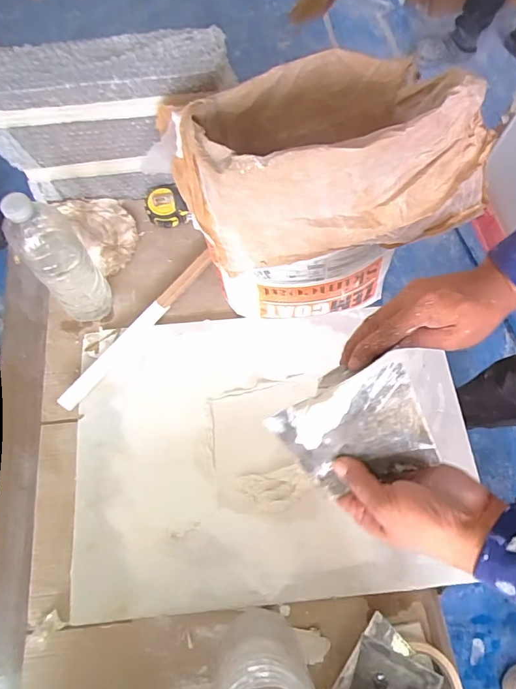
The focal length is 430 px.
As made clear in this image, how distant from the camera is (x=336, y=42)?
73.23 inches

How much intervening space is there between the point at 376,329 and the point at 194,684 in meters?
0.485

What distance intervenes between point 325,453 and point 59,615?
1.396 ft

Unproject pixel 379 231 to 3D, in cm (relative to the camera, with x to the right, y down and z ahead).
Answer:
(12.8, -11.9, 46.1)

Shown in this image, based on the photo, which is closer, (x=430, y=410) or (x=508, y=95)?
(x=430, y=410)

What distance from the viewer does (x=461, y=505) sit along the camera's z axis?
0.336 meters

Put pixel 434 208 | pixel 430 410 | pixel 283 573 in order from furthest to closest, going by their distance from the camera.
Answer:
pixel 430 410 → pixel 283 573 → pixel 434 208

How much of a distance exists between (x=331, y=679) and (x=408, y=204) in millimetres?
566

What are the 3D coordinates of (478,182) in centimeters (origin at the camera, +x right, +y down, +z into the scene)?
(22.8, -16.8, 45.2)

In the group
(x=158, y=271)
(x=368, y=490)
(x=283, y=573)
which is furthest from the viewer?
(x=158, y=271)

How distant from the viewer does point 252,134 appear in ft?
1.914

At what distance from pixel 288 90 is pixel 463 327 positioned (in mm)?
353

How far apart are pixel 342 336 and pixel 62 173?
52.0cm

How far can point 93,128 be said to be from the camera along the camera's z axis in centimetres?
62.1

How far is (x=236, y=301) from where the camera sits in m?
0.698

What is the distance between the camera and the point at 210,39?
583 mm

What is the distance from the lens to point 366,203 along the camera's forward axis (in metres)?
0.451

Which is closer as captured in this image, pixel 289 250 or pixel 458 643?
pixel 289 250

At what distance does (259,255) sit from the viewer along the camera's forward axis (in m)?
0.524

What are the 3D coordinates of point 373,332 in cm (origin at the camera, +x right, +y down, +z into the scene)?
(11.0, -1.1, 41.6)

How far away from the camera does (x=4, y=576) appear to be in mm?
574

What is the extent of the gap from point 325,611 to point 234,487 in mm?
193
